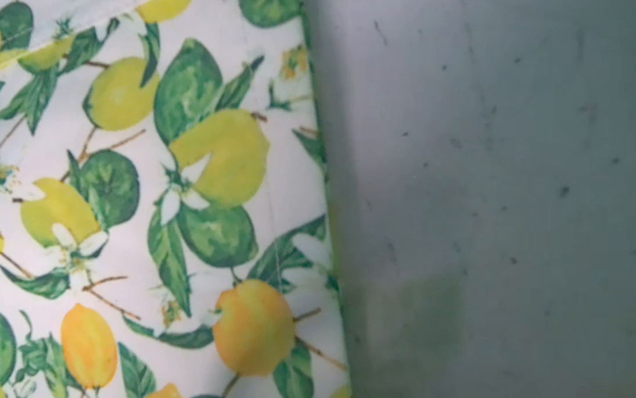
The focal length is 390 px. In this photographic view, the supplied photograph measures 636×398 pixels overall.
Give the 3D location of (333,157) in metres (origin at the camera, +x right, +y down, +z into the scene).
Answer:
(0.003, -0.009, 0.102)

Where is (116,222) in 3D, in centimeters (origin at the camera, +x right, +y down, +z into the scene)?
(-5.7, 0.6, 10.3)

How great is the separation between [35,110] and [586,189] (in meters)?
0.141

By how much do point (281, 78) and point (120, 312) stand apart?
75mm

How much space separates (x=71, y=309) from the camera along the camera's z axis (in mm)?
106

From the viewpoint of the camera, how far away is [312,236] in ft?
0.318

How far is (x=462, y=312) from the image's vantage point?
9.7cm

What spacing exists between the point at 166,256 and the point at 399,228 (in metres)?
0.061

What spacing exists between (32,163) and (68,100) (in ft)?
0.072

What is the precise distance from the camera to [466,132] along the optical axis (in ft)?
0.320

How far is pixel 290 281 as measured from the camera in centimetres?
9.7

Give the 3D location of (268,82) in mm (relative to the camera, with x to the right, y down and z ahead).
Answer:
(-13, -26, 97)

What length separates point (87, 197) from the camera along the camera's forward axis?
4.08 inches

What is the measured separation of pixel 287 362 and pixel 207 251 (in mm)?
34

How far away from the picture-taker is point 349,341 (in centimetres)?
10.1

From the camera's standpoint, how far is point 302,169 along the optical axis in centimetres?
9.7

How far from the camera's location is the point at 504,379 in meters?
0.096

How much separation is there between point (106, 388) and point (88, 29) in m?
0.098
